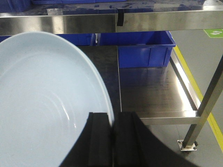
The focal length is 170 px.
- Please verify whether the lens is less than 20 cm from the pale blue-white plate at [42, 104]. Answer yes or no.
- Yes.
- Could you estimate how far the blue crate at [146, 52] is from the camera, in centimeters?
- It's roughly 114.3 cm from the lens.
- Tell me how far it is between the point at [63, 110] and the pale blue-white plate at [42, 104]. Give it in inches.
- Looks like 0.9 in.
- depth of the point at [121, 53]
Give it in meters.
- I'd say 1.146 m.
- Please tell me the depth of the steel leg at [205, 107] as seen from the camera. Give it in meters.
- It's about 0.790 m away.
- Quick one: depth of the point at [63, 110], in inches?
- The camera is 6.3 in from the point at [63, 110].
